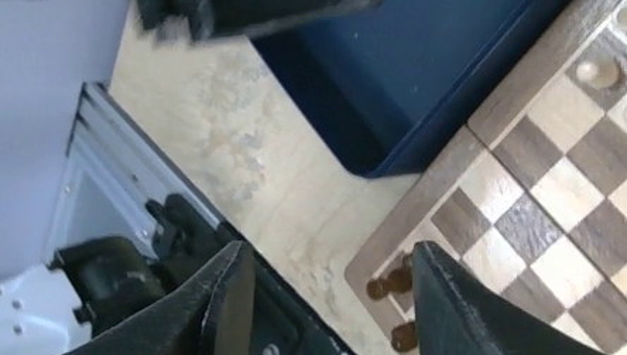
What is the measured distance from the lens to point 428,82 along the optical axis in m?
0.396

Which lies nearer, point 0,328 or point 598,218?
point 598,218

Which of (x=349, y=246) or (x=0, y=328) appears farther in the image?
(x=349, y=246)

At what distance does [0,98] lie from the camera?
2.102 ft

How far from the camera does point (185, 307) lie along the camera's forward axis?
9.9 cm

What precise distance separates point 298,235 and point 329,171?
62 mm

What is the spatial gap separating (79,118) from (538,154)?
0.549 m

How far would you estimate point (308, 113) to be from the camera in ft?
1.316

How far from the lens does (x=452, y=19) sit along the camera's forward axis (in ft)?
1.251

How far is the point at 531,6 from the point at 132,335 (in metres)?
0.269

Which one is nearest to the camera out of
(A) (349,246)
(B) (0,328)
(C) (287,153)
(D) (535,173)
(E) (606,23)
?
(E) (606,23)

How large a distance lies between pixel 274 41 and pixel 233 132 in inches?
4.39

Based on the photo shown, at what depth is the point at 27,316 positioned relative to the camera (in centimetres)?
40.3

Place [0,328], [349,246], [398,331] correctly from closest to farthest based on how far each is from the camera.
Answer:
[398,331]
[0,328]
[349,246]

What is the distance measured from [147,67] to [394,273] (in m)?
0.358

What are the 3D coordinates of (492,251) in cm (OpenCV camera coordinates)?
(10.3, 4.2, 35.0)

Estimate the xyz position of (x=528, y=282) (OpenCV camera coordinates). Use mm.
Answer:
(120, 58, 336)

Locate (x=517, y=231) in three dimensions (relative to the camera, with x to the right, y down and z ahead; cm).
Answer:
(11.4, 3.0, 33.9)

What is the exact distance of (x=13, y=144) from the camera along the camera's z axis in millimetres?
685

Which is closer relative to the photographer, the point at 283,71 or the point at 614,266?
the point at 614,266

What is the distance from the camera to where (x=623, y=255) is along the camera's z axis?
300 mm

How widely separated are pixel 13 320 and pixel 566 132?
355 millimetres

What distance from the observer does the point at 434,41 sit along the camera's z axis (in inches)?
15.39
